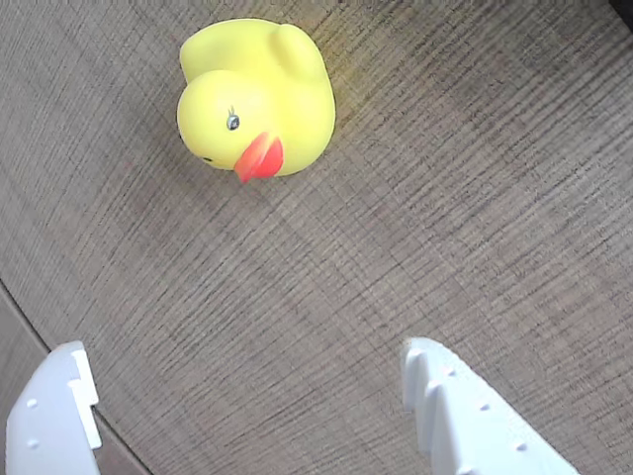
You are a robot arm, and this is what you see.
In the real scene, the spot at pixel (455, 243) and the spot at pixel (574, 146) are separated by 3.3 cm, point to point.
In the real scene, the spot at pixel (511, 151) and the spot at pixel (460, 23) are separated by 2.7 cm, point to point.
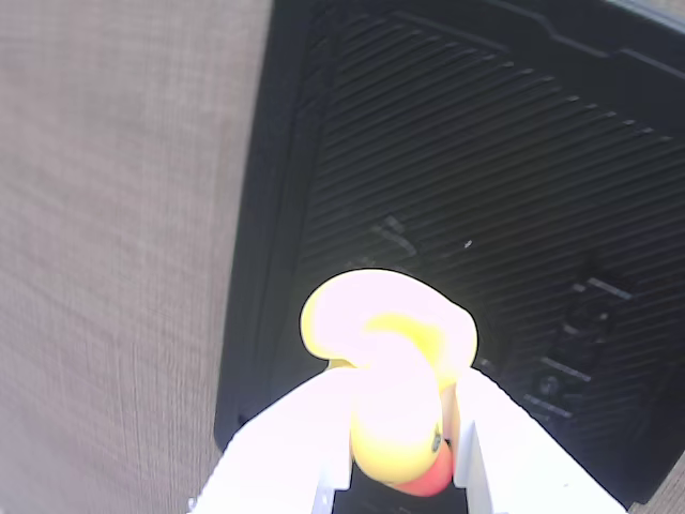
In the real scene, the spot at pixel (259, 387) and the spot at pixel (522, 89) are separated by 10.9 cm, point to point.
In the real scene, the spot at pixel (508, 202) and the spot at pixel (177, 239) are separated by 9.8 cm, point to point.
